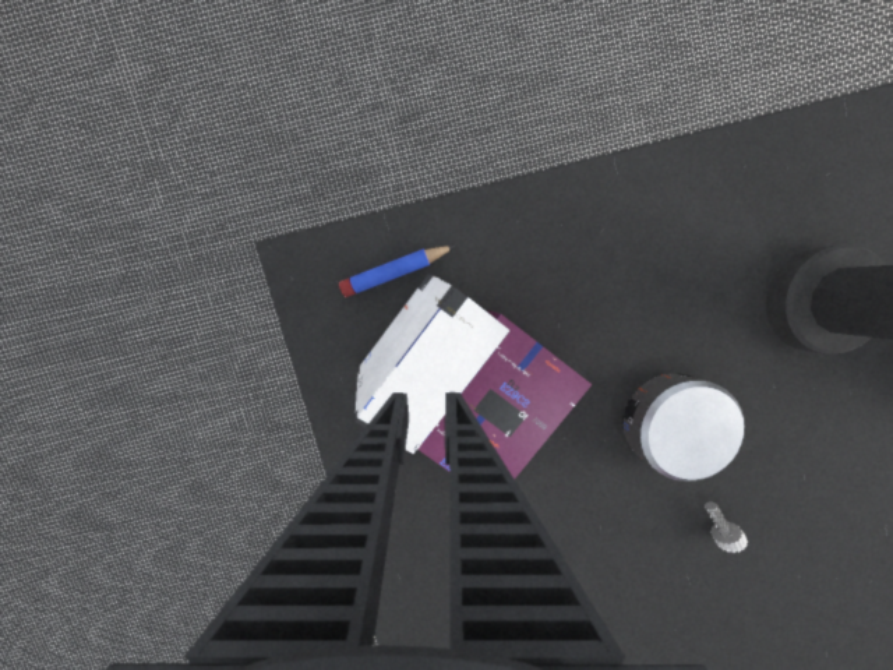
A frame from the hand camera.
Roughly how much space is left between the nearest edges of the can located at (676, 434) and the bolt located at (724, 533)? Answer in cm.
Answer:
4 centimeters.
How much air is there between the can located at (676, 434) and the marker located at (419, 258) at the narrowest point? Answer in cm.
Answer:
20 centimeters.
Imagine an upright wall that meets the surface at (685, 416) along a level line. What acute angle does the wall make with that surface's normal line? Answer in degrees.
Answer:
0 deg.
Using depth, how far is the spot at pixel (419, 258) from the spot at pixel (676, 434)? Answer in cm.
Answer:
25 centimeters.
